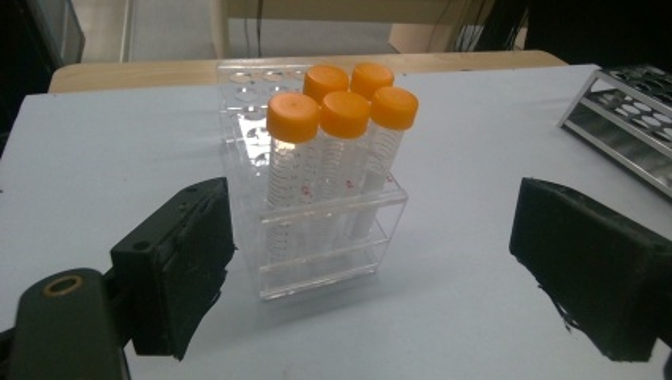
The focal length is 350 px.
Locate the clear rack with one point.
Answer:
[330, 238]

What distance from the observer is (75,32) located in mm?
1501

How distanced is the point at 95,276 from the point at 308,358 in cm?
14.7

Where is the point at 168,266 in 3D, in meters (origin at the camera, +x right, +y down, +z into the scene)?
(-0.031, 0.014, 0.064)

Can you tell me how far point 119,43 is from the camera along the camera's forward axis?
1.80m

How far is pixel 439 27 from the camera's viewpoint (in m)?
1.74

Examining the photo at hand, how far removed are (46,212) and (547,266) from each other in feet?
0.92

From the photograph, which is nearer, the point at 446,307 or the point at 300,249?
the point at 300,249

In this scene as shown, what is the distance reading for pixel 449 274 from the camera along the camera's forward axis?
9.35 inches

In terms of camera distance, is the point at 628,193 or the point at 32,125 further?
the point at 628,193

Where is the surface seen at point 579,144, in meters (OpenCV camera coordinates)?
(0.279, -0.052, 0.391)

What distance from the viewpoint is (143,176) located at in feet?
0.85

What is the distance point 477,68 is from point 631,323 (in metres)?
0.57

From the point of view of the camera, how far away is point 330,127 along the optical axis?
0.14 metres

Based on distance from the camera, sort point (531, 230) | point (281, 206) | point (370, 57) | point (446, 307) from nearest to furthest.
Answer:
1. point (531, 230)
2. point (281, 206)
3. point (446, 307)
4. point (370, 57)

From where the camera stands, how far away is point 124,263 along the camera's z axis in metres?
0.06

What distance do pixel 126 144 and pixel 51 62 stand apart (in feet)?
4.03

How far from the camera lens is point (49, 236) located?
0.21m
